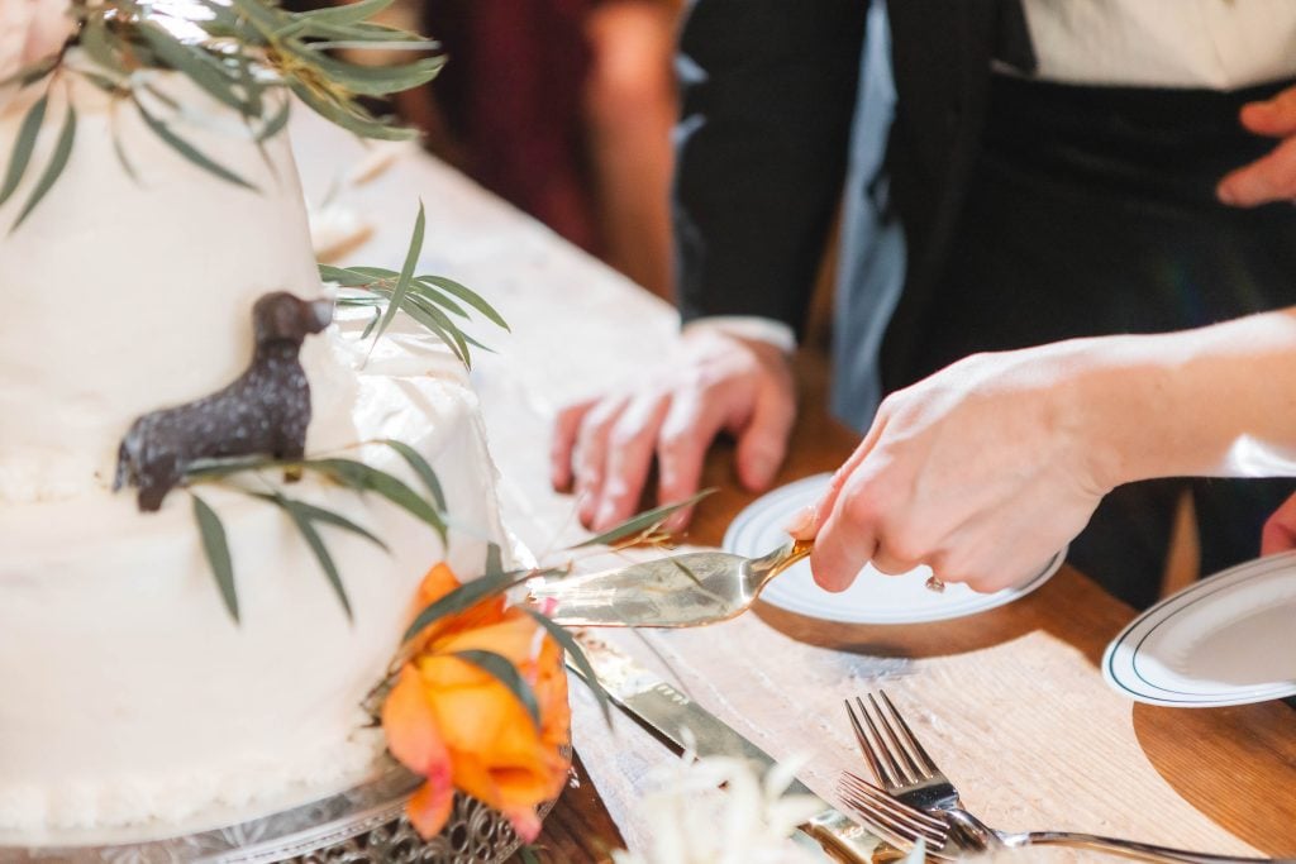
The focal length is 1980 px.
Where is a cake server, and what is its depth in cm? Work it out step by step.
Position in the image: (666, 591)
Edges: (530, 598), (938, 580)
Span in the image = √((938 − 530)² + (598 − 580)²) = 408 px
Physical span ≈ 19.5 cm
Depth = focal length × physical span / span in the image = 1980 × 19.5 / 408 = 94.6 cm
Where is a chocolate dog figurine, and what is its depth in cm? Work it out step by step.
Position in the image: (232, 409)
Edges: (115, 488), (330, 318)
Span in the image = √((330 − 115)² + (488 − 318)²) = 274 px
Physical span ≈ 10.8 cm
Depth = focal length × physical span / span in the image = 1980 × 10.8 / 274 = 78.0 cm
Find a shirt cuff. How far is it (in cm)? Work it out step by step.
Position in the image: (749, 329)
Edges: (687, 323), (796, 338)
Span in the image = √((796 − 687)² + (338 − 323)²) = 110 px
Physical span ≈ 7.6 cm
Depth = focal length × physical span / span in the image = 1980 × 7.6 / 110 = 136.8 cm
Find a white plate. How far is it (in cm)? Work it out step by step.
Position in the image: (866, 586)
Edges: (725, 531), (1034, 588)
Span in the image = √((1034 − 725)² + (588 − 531)²) = 314 px
Physical span ≈ 16.7 cm
Depth = focal length × physical span / span in the image = 1980 × 16.7 / 314 = 105.3 cm
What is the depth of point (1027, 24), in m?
1.21
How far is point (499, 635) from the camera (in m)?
0.80
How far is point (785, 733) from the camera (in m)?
0.95
